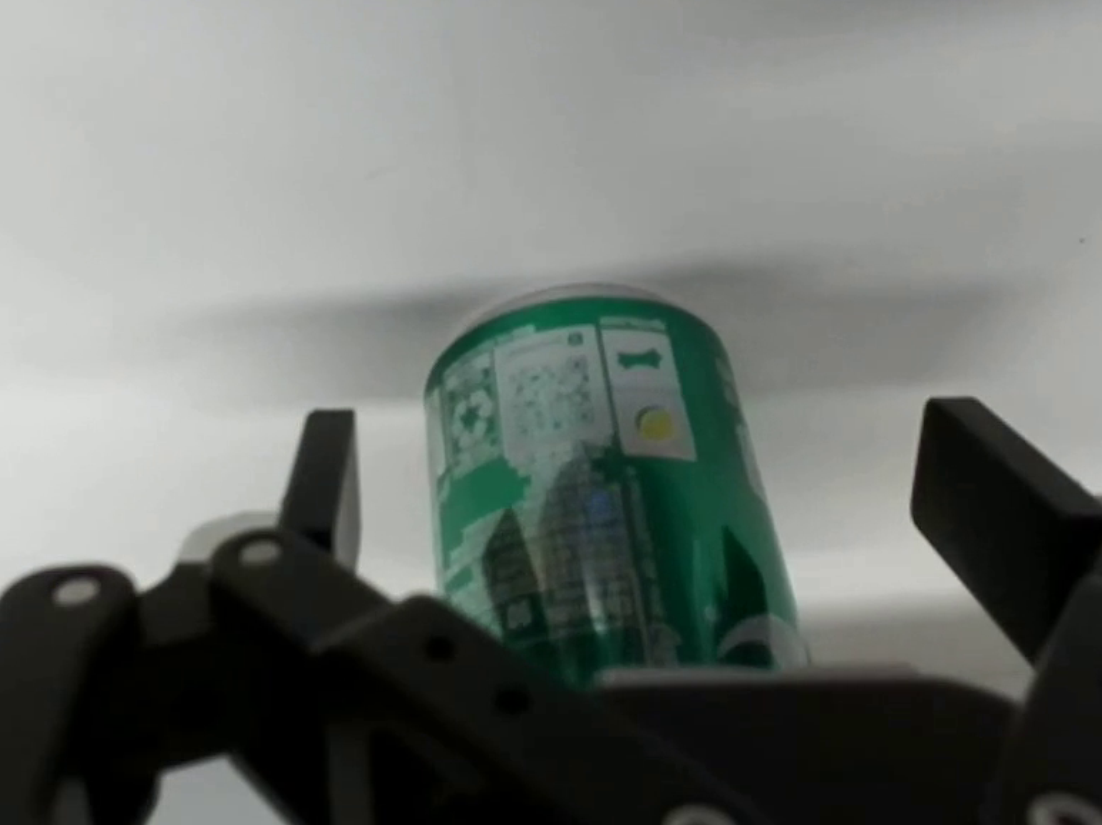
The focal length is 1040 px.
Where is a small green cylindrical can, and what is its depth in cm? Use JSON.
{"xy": [606, 542], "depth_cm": 15.6}
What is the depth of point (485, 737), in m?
0.079
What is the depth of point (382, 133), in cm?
15.3
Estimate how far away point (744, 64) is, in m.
0.147
